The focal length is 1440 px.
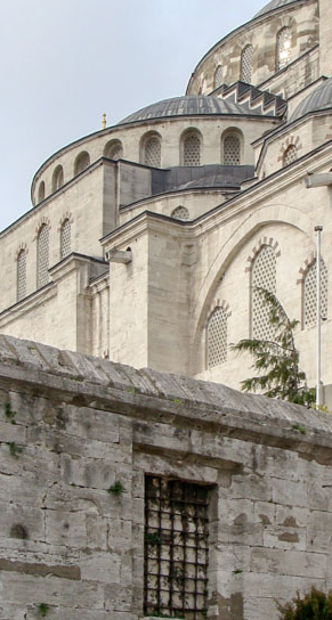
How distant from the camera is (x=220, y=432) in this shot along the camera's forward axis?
10.8 meters

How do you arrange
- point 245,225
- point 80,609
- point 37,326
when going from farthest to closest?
point 37,326
point 245,225
point 80,609

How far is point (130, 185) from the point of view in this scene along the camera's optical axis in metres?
46.0

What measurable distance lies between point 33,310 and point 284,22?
47.3 feet

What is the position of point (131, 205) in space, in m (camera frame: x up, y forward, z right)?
(3.27, 45.01, -1.07)

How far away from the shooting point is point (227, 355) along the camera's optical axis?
3864cm

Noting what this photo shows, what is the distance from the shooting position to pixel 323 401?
12592 mm

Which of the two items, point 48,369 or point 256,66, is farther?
point 256,66

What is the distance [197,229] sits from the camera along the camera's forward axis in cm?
4066

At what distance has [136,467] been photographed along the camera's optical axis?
1029cm

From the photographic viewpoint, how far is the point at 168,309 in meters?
40.2

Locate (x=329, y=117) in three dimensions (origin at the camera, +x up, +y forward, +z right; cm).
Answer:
(517, 3829, 438)

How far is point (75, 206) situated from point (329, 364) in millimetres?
16770

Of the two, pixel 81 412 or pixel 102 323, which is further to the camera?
pixel 102 323

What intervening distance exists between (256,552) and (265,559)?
0.10 metres

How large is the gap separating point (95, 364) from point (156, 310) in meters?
29.8

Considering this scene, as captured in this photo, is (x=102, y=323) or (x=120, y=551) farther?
(x=102, y=323)

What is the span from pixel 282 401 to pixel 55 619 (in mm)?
2913

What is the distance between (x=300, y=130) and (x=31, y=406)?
30136 millimetres

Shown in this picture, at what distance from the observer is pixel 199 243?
40.7m

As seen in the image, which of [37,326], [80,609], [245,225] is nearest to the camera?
[80,609]

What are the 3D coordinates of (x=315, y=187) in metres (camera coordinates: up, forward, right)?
(3.02, 35.19, 3.68)

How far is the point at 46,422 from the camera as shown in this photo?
9.73m
